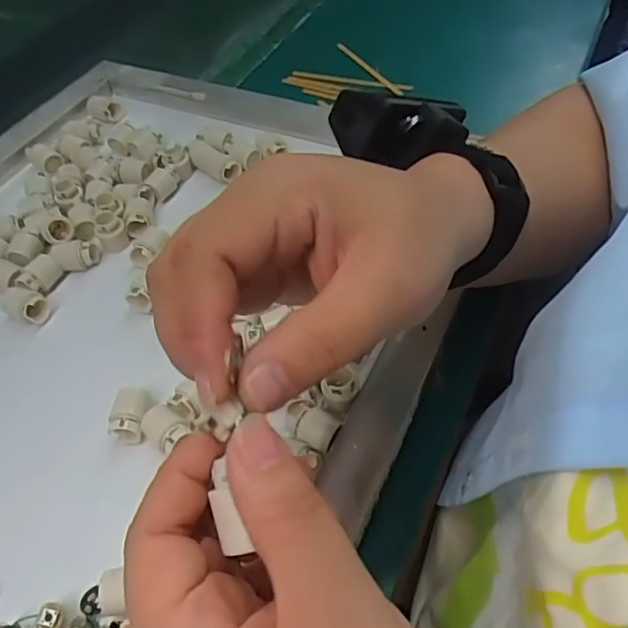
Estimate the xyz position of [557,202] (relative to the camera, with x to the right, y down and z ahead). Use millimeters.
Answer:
(126, -58, 290)

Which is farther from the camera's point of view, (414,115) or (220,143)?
(220,143)

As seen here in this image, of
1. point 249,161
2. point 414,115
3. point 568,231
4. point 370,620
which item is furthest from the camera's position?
point 249,161

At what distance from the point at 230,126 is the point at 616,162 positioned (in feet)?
1.071

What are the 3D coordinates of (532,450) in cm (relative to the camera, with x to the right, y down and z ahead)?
(7.7, 4.8, 19.7)

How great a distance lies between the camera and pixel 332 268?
17.5 centimetres

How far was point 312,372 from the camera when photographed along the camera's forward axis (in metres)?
0.159

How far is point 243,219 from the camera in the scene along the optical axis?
0.152 m

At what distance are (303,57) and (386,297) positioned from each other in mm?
532

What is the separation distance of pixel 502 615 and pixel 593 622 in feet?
0.270

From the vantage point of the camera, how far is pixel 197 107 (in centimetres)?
50.7

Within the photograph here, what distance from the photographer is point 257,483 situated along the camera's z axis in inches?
5.72

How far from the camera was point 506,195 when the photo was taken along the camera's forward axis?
0.756 ft

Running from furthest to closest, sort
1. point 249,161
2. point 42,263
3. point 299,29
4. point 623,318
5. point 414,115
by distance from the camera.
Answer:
point 299,29
point 249,161
point 42,263
point 414,115
point 623,318

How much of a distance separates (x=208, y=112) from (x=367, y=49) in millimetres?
426

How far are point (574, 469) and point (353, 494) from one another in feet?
0.405

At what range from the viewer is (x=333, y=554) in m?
0.139

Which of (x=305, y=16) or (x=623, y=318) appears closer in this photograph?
(x=623, y=318)

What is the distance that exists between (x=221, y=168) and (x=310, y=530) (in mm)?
356

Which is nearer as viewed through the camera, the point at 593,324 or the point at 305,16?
the point at 593,324

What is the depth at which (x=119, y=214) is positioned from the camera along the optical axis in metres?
0.416

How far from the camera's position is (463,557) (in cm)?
27.1

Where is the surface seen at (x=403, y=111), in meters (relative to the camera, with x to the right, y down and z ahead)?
(0.039, -0.087, 0.242)
